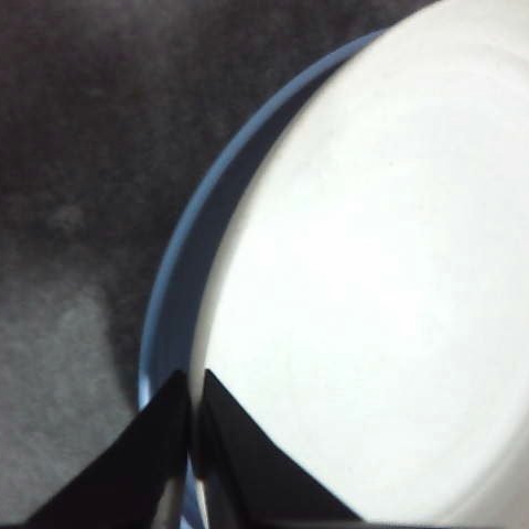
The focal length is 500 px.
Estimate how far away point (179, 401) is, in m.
0.102
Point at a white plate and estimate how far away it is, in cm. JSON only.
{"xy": [368, 319], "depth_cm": 15.0}
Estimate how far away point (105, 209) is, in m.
0.149
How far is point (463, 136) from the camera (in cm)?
14.5
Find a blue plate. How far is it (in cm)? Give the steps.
Pixel: (180, 283)
Opposite edges: (138, 371), (314, 63)
Size in the image = √((314 − 138)² + (371 − 63)²) = 355 px
True size ≈ 11.5 cm
Depth = focal length × true size ÷ size in the image = 500 × 11.5 ÷ 355 = 16.2 cm
